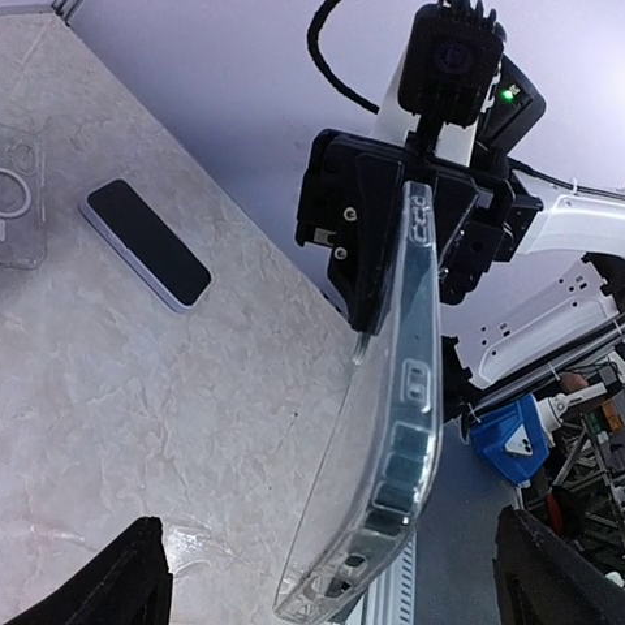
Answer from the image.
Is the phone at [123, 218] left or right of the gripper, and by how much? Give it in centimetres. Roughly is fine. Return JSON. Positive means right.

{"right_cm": -19}

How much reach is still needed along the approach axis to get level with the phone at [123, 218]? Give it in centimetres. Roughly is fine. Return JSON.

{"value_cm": 34}

